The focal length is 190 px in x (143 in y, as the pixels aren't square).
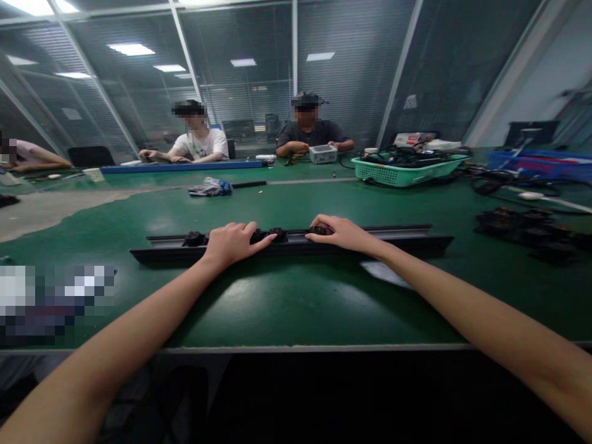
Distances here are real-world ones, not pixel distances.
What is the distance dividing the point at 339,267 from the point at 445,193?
638 mm

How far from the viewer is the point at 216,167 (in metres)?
1.246

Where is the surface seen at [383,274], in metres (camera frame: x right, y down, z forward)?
(0.149, 0.121, 0.343)

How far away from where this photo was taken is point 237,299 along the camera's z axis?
0.945ft

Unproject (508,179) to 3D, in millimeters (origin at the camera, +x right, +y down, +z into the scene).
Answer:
(769, -201, 791)

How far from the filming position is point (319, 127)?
1.594 metres

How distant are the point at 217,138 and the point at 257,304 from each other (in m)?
1.779

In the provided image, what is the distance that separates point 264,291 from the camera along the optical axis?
0.303m

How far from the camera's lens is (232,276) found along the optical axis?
335mm

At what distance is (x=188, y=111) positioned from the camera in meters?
1.390

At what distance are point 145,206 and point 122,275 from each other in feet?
1.358

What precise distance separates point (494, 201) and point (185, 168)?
154.2cm

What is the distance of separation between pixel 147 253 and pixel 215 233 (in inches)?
6.66

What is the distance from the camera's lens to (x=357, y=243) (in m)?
0.328

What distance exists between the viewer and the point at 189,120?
1.511m

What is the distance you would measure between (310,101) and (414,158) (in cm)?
95.9

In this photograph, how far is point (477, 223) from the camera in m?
0.513

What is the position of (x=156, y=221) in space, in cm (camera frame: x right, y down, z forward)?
(-42.5, -0.2, 54.7)
